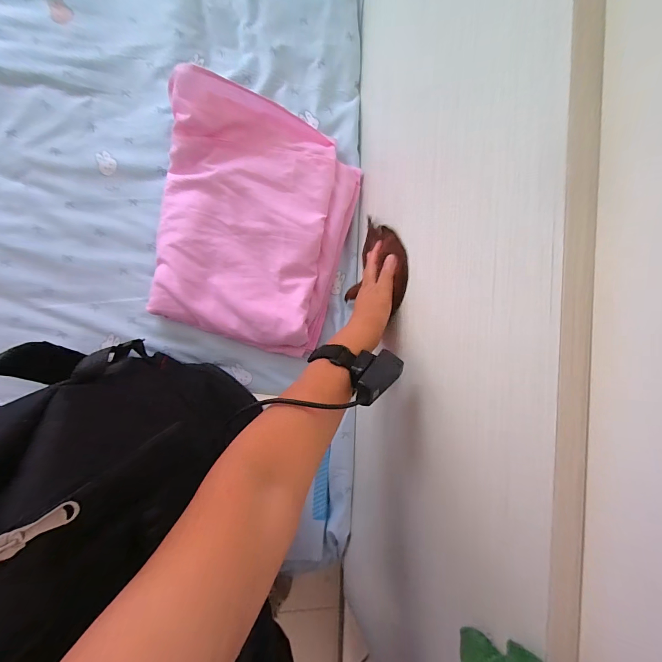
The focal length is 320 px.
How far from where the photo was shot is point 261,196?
0.533 metres

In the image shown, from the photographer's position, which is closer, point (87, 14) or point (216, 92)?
point (216, 92)

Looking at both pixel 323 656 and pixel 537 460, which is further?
pixel 323 656

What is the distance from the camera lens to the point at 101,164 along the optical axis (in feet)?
1.865

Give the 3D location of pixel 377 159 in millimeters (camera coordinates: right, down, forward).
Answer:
(82, -305, 572)

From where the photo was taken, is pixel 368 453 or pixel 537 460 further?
pixel 368 453

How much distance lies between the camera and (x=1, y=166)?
556mm

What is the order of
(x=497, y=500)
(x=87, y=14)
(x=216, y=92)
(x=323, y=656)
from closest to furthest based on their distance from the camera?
(x=497, y=500)
(x=216, y=92)
(x=87, y=14)
(x=323, y=656)

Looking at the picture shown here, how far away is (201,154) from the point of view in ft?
1.726

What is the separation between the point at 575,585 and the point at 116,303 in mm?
706

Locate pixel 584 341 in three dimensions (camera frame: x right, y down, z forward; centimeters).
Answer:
(18.6, 0.8, 23.6)

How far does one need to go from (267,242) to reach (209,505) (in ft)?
1.373

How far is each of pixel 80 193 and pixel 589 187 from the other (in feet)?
2.420

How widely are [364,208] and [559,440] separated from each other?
459 millimetres

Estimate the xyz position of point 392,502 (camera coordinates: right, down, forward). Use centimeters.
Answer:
(8.8, 24.4, 45.8)

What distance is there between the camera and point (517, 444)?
10.25 inches

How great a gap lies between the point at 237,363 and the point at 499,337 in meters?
0.458

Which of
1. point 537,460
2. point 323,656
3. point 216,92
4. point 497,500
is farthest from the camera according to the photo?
point 323,656

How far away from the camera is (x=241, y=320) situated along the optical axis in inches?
22.08

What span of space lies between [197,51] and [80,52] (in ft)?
0.662

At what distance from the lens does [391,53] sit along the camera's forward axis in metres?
0.585

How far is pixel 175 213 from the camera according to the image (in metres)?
0.543

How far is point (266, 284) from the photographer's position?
1.838ft
